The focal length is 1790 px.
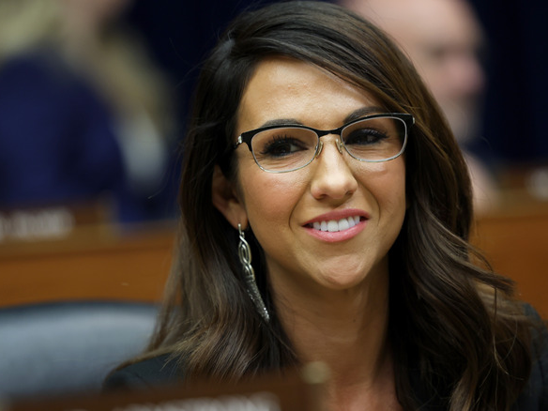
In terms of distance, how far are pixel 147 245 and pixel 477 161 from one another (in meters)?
1.47

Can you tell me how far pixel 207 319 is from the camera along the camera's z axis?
9.24 feet

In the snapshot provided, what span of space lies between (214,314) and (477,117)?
16.0 feet

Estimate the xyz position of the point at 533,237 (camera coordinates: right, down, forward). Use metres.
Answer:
(0.75, 0.09, 5.16)

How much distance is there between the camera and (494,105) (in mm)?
8493

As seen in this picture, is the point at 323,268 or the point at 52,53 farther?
the point at 52,53

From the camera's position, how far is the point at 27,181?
6.38 metres

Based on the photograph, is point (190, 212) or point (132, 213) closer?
point (190, 212)

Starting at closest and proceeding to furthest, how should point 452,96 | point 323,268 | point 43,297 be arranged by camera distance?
point 323,268 → point 43,297 → point 452,96

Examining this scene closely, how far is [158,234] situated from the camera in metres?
5.07

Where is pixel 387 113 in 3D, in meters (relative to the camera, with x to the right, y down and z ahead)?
(0.17, -0.14, 2.64)

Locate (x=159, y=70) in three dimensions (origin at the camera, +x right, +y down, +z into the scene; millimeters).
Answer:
(-499, -585, 7757)

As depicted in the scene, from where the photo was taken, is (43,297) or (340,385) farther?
(43,297)

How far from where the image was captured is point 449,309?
2.85 meters

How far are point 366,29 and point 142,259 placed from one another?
2268 mm

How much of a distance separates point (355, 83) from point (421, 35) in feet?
10.8

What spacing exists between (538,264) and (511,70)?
347 centimetres

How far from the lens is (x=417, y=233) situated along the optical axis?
2.89 metres

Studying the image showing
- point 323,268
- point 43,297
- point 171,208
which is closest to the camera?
point 323,268

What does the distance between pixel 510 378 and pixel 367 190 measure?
439 mm

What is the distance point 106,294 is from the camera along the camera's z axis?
481 centimetres

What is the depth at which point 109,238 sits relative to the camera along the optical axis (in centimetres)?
491

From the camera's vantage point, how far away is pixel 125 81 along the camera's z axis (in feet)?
23.1
